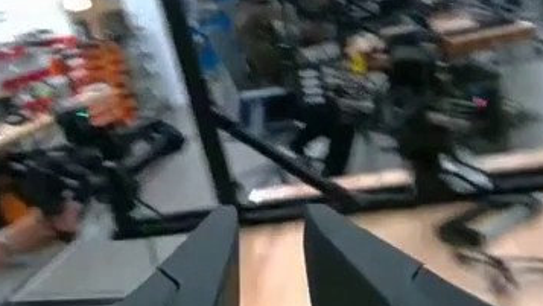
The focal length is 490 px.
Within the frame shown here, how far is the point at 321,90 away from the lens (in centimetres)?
247.1

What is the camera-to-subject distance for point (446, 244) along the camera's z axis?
0.741 m

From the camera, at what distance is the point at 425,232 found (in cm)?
78.7

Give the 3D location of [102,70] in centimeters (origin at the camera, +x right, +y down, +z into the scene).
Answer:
(-182.1, -88.5, 513.2)

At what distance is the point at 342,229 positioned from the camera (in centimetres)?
9.2

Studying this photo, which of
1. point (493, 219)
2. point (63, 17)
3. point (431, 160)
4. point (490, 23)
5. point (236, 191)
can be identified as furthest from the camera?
point (63, 17)

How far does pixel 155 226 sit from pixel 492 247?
0.615 meters

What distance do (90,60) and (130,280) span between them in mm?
3259

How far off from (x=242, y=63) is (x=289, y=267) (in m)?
2.093

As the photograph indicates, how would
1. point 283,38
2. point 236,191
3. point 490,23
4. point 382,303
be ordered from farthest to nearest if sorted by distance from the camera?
point 283,38 > point 490,23 > point 236,191 > point 382,303

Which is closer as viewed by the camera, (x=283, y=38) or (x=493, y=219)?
(x=493, y=219)

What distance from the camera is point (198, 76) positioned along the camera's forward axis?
867 millimetres

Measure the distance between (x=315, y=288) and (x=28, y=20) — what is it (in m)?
5.450

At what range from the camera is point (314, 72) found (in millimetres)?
2464

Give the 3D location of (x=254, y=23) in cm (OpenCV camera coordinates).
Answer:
(-9.5, -68.2, 259.5)

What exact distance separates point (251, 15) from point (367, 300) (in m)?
2.641

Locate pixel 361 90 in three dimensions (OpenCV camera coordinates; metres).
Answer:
(0.125, -0.089, 0.718)

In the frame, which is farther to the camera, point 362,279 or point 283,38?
point 283,38

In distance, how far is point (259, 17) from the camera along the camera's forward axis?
259.1 centimetres

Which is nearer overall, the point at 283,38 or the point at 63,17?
the point at 283,38

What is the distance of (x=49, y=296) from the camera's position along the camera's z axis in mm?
2538

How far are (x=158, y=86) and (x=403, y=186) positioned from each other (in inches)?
204.00

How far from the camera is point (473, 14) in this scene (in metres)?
2.545
